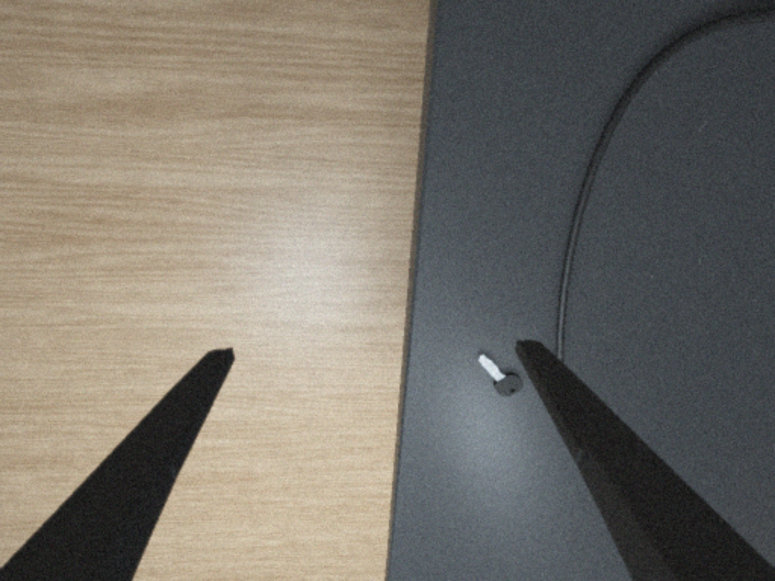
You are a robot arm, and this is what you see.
how far to strafe and how far to raise or lower to aim at the key at 501,380
Measure in cm.
9.1 to the right, then 12.0 down
How far must the end effector travel sideways and vertically to aim directly at the point at 439,569? Measure in cm.
6.6 to the right, then 40.4 down
pointing at the point at 765,179: required horizontal and vertical move
Measure in cm.
21.9 to the right, then 2.4 up
Measure how far the point at 430,530 sits above or below the gripper's centerline in the wrist view. Measure in cm.
32.3 down
Is the point at 430,530 right of the gripper or left of it?
right
Estimate the distance between the camera and the key at 501,380. Measure in cm. Leave out the unit.
28.5
